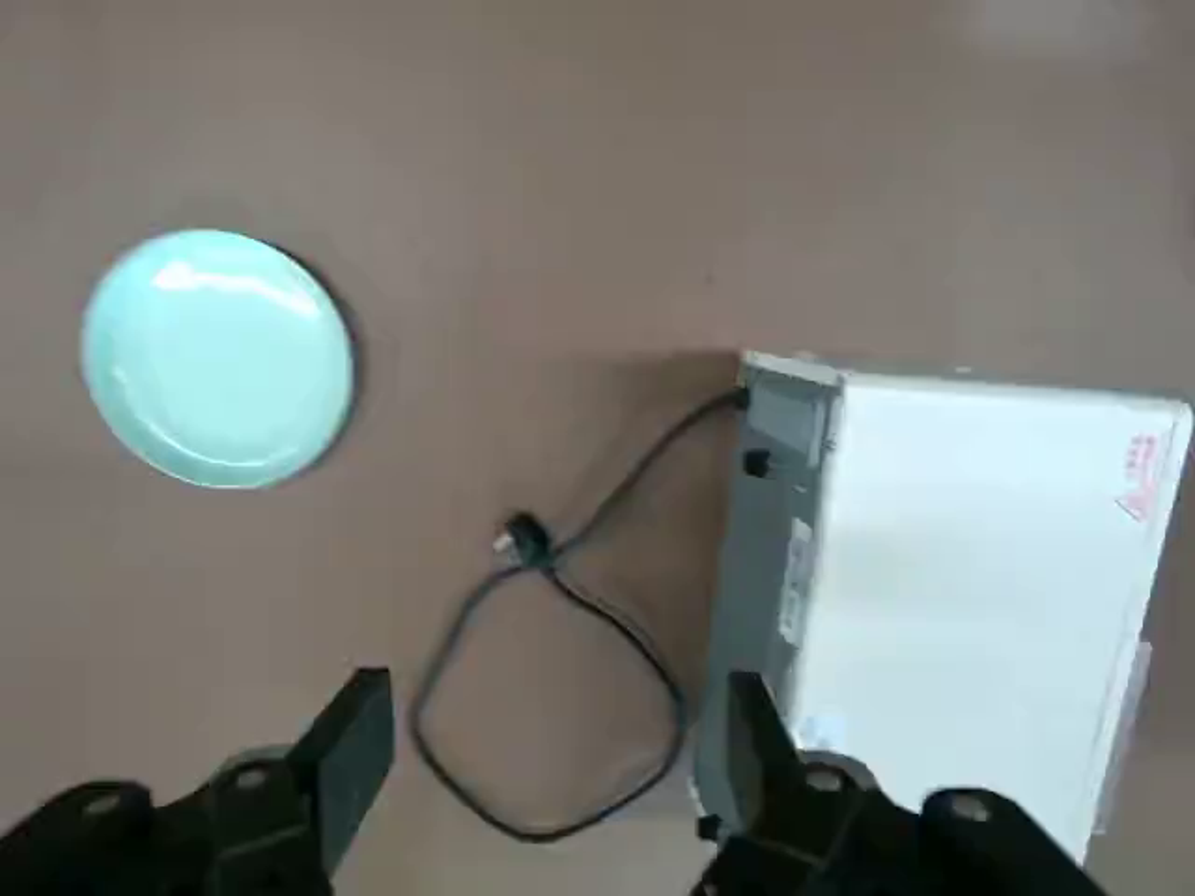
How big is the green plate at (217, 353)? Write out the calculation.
Actual size: about 19.1 cm
Opposite edges: (119, 261), (315, 458)
Size in pixels = sqrt((315 - 119)^2 + (458 - 261)^2) = 278 px
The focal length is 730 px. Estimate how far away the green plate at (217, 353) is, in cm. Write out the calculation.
Depth = focal length * actual size / size in pixels = 730 * 19.1 / 278 = 50.2 cm
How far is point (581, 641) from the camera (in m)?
0.602
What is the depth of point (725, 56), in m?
0.519
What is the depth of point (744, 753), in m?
0.120
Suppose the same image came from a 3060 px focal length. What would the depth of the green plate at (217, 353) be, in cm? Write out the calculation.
Depth = focal length * actual size / size in pixels = 3060 * 19.1 / 278 = 210.2 cm
